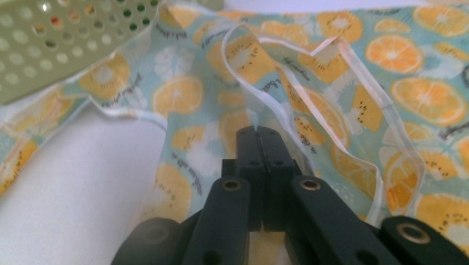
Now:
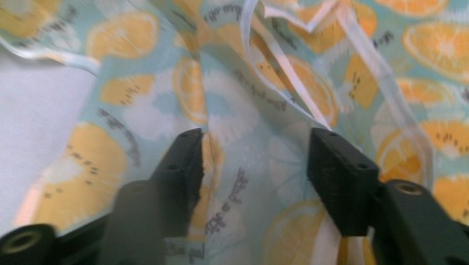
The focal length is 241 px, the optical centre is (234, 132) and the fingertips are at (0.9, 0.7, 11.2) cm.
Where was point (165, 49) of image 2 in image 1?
[210, 105]
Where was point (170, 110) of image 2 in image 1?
[219, 153]
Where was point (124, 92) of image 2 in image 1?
[186, 140]
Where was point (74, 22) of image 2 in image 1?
[140, 85]
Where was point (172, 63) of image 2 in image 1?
[216, 116]
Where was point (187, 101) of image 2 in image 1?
[230, 145]
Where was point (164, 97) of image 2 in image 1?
[213, 143]
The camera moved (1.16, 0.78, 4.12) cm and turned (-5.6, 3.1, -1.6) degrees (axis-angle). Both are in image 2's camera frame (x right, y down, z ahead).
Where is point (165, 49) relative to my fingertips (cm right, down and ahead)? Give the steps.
Same point in image 1: (210, 105)
Lens distortion: small
Without the rotation = (210, 105) rotated by (5.6, -3.1, 1.6) degrees = (197, 80)
Parallax in x = 197 - 165 = 32 px
Pixels from centre = 197 - 234 = -37 px
Depth = (focal length * move right - pixels from centre * move ahead) / parallax = (241 * 1.16 - (-37) * 4.12) / 32 = (279.56 - (-152.44)) / 32 = 432 / 32 = 13.5 cm
Right of the camera = (x - centre x) * depth / focal length = (165 - 234) * 13.5 / 241 = -3.9 cm
Down from the camera = (y - centre y) * depth / focal length = (49 - 132) * 13.5 / 241 = -4.6 cm
From the fingertips = (right, down, depth) - fingertips = (-3.9, -4.6, 13.5) - (0.9, 0.7, 11.2) = (-4.8, -5.3, 2.3) cm
If I closed now, would that point be between the fingertips? no
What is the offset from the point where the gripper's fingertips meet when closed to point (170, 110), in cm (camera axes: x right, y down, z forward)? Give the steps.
Same point in image 1: (219, 153)
Lens distortion: small
Without the rotation = (219, 153) rotated by (5.6, -3.1, 1.6) degrees = (206, 129)
Parallax in x = 206 - 170 = 36 px
Pixels from centre = 206 - 234 = -28 px
Depth = (focal length * move right - pixels from centre * move ahead) / parallax = (241 * 1.16 - (-28) * 4.12) / 36 = (279.56 - (-115.36)) / 36 = 394.92 / 36 = 11.0 cm
Right of the camera = (x - centre x) * depth / focal length = (170 - 234) * 11.0 / 241 = -2.9 cm
Down from the camera = (y - centre y) * depth / focal length = (110 - 132) * 11.0 / 241 = -1.0 cm
From the fingertips = (right, down, depth) - fingertips = (-2.9, -1.0, 11.0) - (0.9, 0.7, 11.2) = (-3.8, -1.7, -0.2) cm
If I closed now, would that point be between the fingertips? maybe
